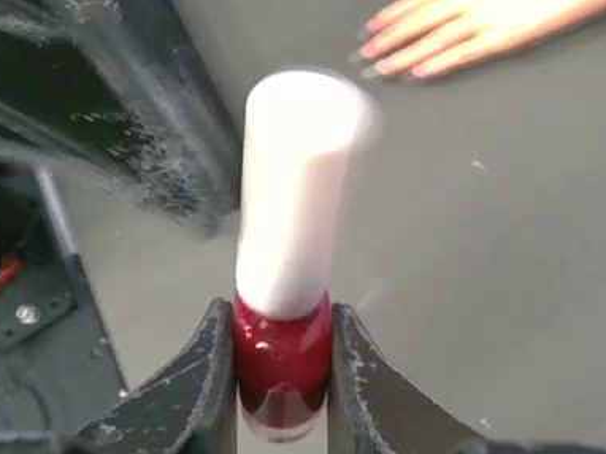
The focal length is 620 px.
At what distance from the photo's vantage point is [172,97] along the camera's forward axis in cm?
8.6

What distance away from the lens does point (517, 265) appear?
1.268ft

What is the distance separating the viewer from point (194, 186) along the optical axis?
89mm

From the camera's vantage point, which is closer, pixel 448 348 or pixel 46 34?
pixel 46 34

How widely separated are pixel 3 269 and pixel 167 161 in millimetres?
462

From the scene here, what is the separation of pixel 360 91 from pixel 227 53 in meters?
0.131

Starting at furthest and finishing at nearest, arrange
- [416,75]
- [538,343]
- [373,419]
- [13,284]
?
[13,284] > [416,75] > [538,343] > [373,419]

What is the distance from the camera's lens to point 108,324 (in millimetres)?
455

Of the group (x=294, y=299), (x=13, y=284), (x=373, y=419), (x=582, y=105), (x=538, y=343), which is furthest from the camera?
(x=13, y=284)

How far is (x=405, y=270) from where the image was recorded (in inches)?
16.00

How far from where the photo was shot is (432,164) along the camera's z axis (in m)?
0.433

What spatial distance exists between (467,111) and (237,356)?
365 millimetres

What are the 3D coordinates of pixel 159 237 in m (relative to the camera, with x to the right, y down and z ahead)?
(-0.109, 0.008, 0.474)

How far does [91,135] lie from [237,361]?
0.052 m

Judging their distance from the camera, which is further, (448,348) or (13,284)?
(13,284)

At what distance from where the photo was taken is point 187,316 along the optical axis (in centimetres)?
43.9

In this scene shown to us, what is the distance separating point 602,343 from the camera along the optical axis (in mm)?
353

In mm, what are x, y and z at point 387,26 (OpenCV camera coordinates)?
(65, -154, 477)

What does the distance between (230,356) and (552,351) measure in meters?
0.296

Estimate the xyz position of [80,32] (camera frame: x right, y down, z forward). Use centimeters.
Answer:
(-2.8, -2.5, 7.9)

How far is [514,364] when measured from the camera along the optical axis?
36.2 centimetres

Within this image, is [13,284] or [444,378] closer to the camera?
[444,378]

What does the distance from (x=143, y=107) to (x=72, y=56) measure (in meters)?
0.012
